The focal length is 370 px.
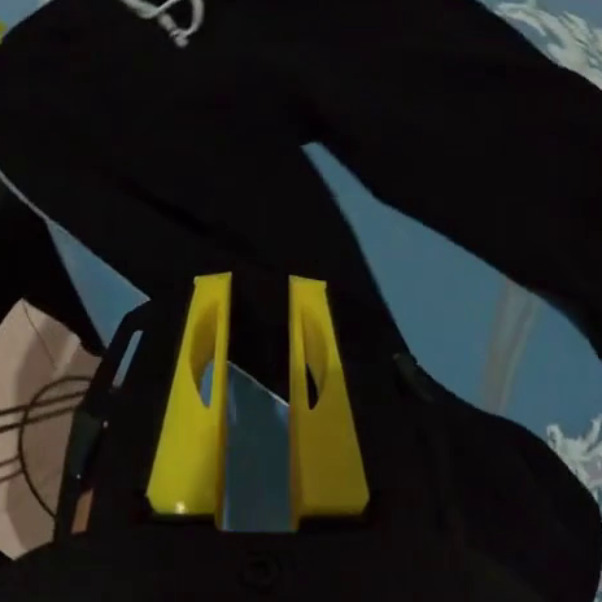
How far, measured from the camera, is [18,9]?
349mm

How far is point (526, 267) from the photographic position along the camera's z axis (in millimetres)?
293

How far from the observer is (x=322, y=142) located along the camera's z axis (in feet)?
1.014

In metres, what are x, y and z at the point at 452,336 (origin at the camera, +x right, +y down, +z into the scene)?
(0.126, 0.030, 0.293)

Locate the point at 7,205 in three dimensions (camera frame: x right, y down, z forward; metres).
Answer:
(-0.319, -0.104, 0.309)

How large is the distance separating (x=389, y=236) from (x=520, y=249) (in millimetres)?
118

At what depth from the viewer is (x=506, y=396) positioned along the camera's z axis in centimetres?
28.6

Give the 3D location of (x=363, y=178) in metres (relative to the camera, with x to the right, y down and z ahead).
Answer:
(0.058, -0.108, 0.315)

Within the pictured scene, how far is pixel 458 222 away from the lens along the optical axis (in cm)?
29.8

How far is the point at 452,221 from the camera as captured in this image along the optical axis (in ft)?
0.980

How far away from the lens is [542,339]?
0.292 meters

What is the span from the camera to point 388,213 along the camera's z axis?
12.06 inches

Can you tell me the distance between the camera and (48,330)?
2.786 ft

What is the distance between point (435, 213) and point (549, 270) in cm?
11.7
